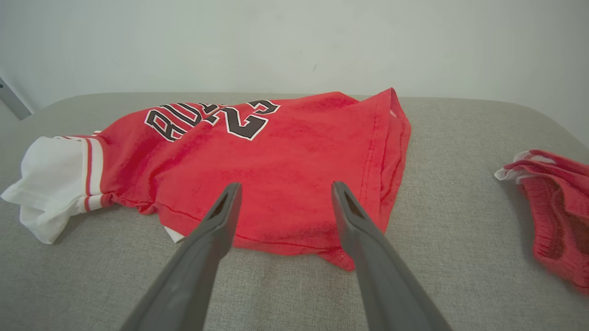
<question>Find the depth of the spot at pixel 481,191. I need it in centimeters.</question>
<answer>22.8 centimeters</answer>
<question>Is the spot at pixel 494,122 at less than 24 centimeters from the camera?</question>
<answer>nope</answer>
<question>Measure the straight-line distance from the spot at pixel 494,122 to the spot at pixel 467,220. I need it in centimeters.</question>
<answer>22.3 centimeters</answer>
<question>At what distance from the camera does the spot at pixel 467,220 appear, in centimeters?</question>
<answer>20.5 centimeters</answer>
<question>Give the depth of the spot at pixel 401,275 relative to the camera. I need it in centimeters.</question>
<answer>6.3 centimeters</answer>
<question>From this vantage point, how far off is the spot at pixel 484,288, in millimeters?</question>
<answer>167 millimeters</answer>
